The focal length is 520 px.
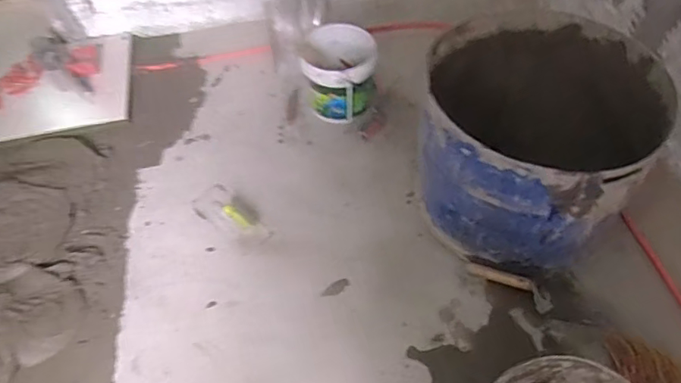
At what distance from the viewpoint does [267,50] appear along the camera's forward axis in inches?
73.24

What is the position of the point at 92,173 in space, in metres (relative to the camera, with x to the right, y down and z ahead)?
(-0.773, -0.056, 1.628)

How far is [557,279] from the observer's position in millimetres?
1304

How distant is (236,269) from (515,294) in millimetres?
748

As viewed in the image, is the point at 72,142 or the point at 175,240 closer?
the point at 175,240

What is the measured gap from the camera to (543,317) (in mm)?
1303

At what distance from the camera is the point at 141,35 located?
6.301 ft

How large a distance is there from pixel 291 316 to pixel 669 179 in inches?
44.89

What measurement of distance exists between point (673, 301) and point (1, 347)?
1.70m

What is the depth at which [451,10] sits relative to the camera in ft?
6.78

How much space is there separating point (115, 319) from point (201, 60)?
0.95 m

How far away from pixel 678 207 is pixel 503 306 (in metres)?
0.61

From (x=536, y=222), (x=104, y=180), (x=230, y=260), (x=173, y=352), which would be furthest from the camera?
(x=104, y=180)

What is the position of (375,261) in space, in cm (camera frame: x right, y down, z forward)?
(9.7, 19.3, 143.5)

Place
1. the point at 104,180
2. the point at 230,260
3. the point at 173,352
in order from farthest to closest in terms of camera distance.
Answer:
the point at 104,180
the point at 230,260
the point at 173,352

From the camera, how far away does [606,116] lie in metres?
1.30

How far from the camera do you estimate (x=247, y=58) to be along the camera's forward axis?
1.85m

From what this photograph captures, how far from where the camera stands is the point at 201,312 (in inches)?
54.31

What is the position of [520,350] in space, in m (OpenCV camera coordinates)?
(0.448, 0.397, 1.296)

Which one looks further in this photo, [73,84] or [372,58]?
[73,84]

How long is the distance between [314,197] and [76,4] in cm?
108.8

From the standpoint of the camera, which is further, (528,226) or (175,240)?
(175,240)

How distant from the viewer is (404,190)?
1.57m
